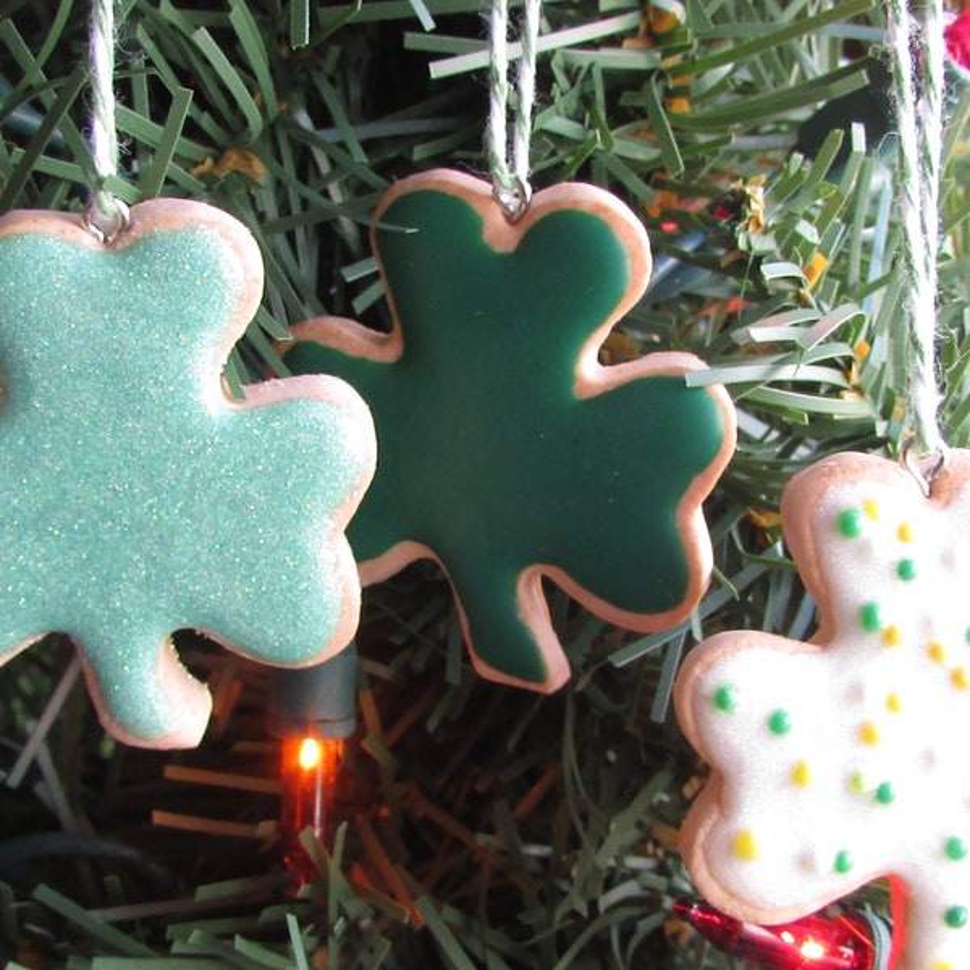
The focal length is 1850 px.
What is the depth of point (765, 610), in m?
0.180
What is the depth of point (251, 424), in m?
0.159
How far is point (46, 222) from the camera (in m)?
0.156
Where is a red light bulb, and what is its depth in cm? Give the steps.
Position in the image: (311, 750)
Edges: (298, 886), (320, 663)
Span in the image = √((320 − 298)² + (886 − 663)²) = 224 px
Real span ≈ 2.2 cm
Distance from the camera = focal length × real span / span in the image = 1850 × 2.2 / 224 = 18.2 cm
